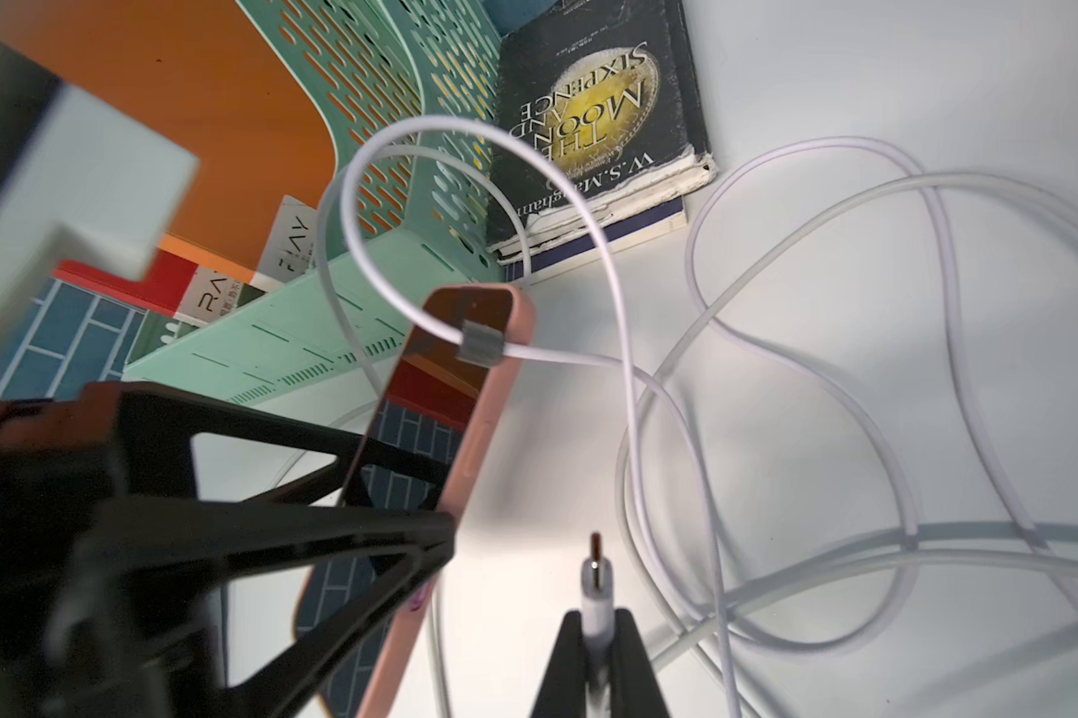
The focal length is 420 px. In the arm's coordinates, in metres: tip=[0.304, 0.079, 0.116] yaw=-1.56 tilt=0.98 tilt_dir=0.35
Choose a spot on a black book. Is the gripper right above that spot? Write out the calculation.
Black book: at (600, 99)
Where the gripper would land: (695, 615)
Offset right in the image ≈ -0.028 m
Offset up in the image ≈ 0.293 m
Image right, in the arm's axes = (cos(yaw), sin(yaw)) = (cos(-1.56), sin(-1.56)) = (0.011, -1.000)
Image up, in the arm's axes = (-sin(yaw), cos(yaw)) = (1.000, 0.011)
Move = offset right * image right + offset up * image up = -0.028 * (0.011, -1.000) + 0.293 * (1.000, 0.011) = (0.293, 0.031) m
New position = tip + move = (0.304, 0.079) + (0.293, 0.031) = (0.597, 0.110) m
Distance to move = sqrt(0.293^2 + 0.031^2) = 0.295 m
Lined up (within 0.02 m)? 0.295 >= 0.02, so no
